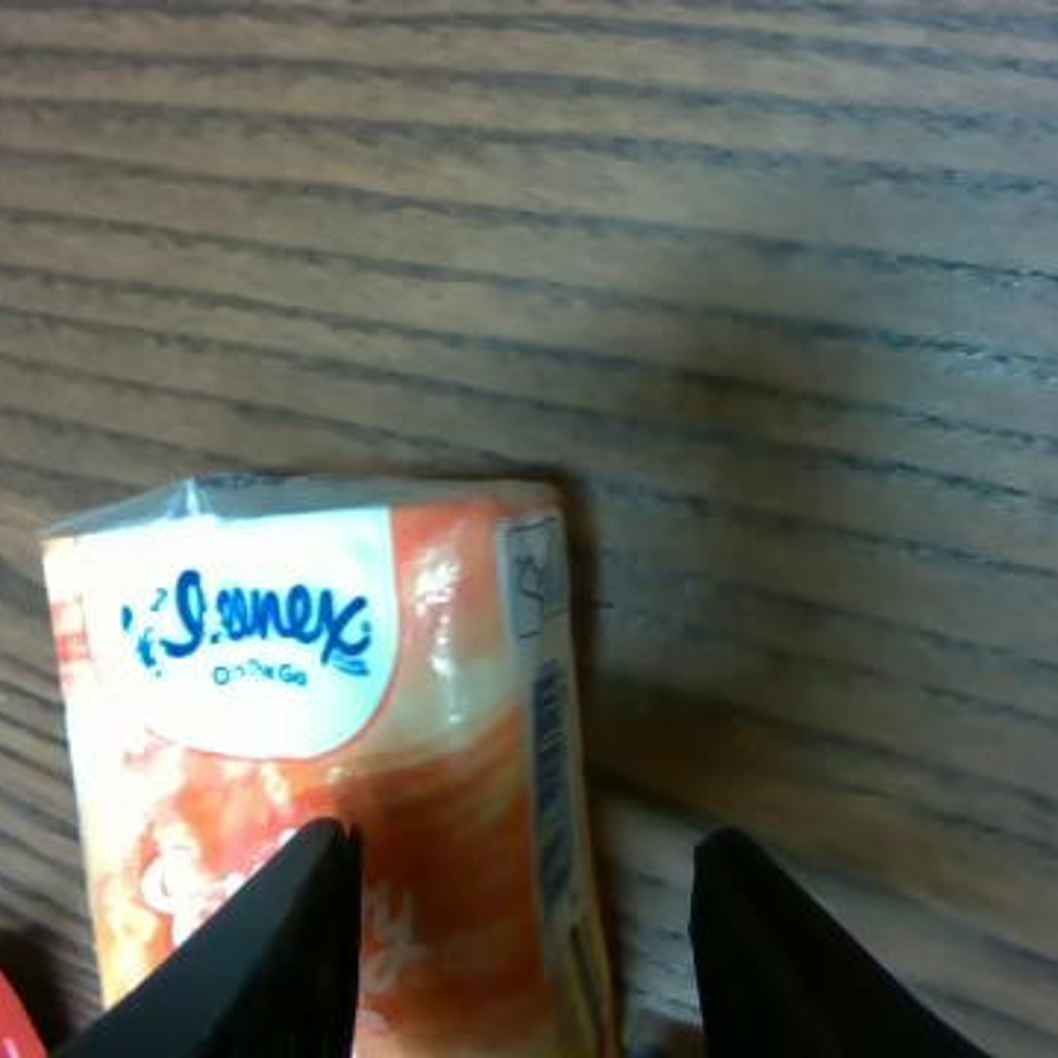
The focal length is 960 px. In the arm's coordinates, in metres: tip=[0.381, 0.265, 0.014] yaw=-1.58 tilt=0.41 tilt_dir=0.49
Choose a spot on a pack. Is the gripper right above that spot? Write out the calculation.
Pack: at (310, 706)
Where the gripper would land: (533, 873)
Gap right in the image ≈ -0.021 m
Gap up in the image ≈ 0.017 m
Image right, in the arm's axes = (cos(yaw), sin(yaw)) = (cos(-1.58), sin(-1.58)) = (-0.009, -1.000)
Image up, in the arm's axes = (-sin(yaw), cos(yaw)) = (1.000, -0.009)
Move = gap right · image right + gap up · image up = -0.021 · (-0.009, -1.000) + 0.017 · (1.000, -0.009) = (0.017, 0.021) m
Target = tip + move = (0.381, 0.265) + (0.017, 0.021) = (0.398, 0.286) m
Distance to move = √(0.017² + 0.021²) = 0.027 m
Lined up (within 0.02 m)? 0.027 ≥ 0.02, so no
